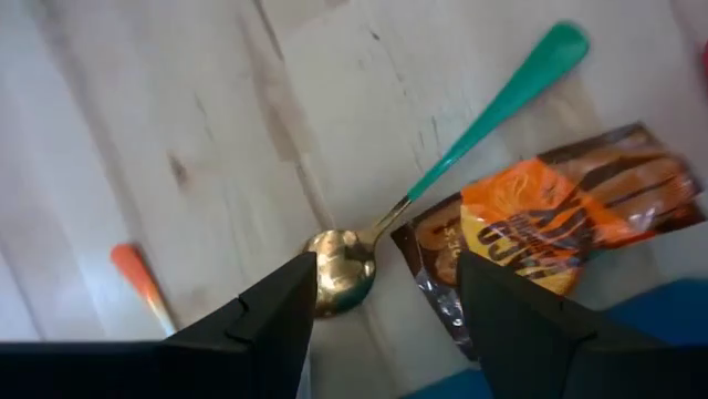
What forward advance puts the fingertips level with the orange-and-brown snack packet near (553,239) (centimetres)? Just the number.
4.1

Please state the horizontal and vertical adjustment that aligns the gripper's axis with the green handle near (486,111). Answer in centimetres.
right: 5.0; up: 3.8

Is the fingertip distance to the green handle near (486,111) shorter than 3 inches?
No

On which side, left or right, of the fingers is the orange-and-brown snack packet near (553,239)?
right

